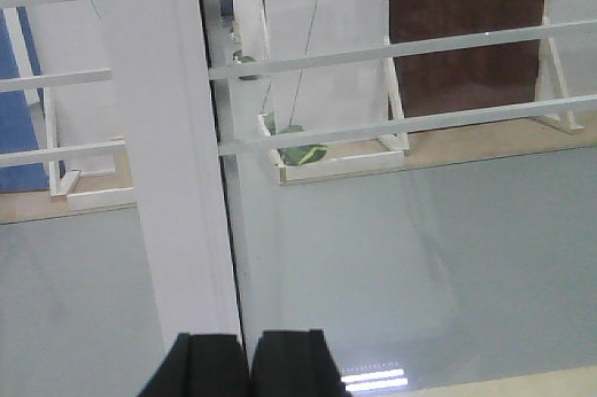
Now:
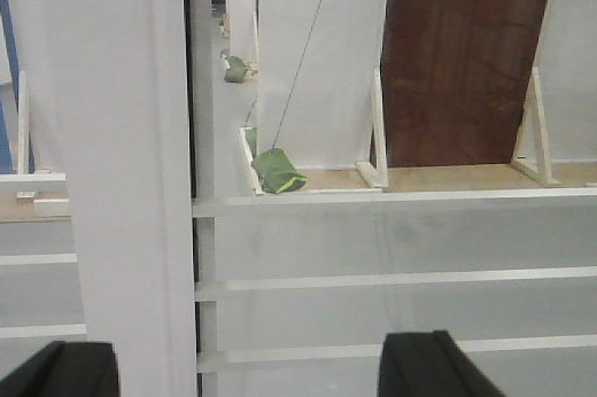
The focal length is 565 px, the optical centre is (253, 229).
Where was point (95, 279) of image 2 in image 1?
[124, 62]
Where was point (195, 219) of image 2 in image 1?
[204, 0]
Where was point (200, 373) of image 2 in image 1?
[224, 159]
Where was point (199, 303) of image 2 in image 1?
[216, 86]
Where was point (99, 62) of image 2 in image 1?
out of view
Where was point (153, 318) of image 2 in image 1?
[177, 98]
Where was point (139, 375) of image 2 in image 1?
[171, 159]
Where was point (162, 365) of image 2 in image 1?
[189, 147]
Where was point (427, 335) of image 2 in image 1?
on the gripper
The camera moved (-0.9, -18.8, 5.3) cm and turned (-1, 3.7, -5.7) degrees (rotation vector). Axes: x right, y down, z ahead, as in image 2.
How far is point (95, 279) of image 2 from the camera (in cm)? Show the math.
Match in image 1: (124, 62)
Lens distortion: small
Without the rotation = (124, 62) rotated by (1, -3.7, 5.7) degrees = (102, 34)
Parallax in y = 34 - 279 = -245 px
Pixels from centre = 34 - 229 = -195 px
Depth = (focal length * move down - pixels from centre * move ahead) / parallax = (565 * (-18.8) - (-195) * 5.3) / (-245) = (-10622 - (-1033.5)) / (-245) = -9588.5 / (-245) = 39.1 cm
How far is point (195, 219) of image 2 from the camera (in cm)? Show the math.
Match in image 1: (204, 0)
Lens distortion: small
Without the rotation = (204, 0) rotated by (1, -3.7, 5.7) degrees = (190, -19)
Parallax in y = -19 - 219 = -238 px
Pixels from centre = -19 - 229 = -248 px
Depth = (focal length * move down - pixels from centre * move ahead) / parallax = (565 * (-18.8) - (-248) * 5.3) / (-238) = (-10622 - (-1314.4)) / (-238) = -9307.6 / (-238) = 39.1 cm
